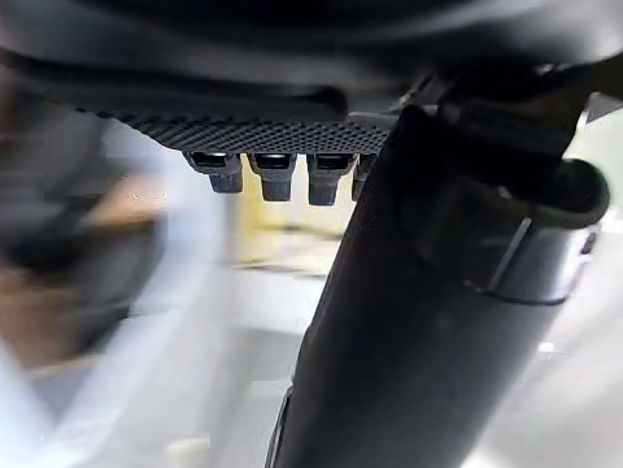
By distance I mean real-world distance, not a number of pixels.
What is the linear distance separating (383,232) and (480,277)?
19mm

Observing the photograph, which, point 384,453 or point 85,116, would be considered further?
point 85,116

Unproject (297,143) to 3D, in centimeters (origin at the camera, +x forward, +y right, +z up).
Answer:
(10.7, -0.4, 2.5)

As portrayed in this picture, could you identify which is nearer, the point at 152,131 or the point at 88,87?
the point at 88,87

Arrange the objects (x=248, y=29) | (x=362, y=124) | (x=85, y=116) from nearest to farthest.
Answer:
1. (x=248, y=29)
2. (x=362, y=124)
3. (x=85, y=116)

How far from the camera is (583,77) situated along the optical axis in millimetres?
60

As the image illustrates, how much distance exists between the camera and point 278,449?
11.3 centimetres

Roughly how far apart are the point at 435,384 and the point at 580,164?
50mm

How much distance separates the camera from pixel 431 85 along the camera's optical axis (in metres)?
0.06

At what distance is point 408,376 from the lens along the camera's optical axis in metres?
0.08

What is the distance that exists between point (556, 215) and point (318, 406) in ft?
0.22

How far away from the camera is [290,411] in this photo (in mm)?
108

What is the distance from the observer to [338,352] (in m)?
0.09

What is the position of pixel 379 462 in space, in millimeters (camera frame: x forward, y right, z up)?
(93, 16, -54)

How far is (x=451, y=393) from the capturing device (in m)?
0.08

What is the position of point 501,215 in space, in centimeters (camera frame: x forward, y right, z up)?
(6.3, 3.1, 0.3)

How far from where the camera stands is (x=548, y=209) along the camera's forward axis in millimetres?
62

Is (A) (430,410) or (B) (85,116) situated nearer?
(A) (430,410)

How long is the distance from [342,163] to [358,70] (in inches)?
3.23

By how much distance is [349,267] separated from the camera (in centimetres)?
8.5

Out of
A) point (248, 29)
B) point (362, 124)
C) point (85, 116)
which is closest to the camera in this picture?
point (248, 29)

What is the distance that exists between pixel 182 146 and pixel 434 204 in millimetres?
74

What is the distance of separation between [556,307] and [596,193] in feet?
0.07
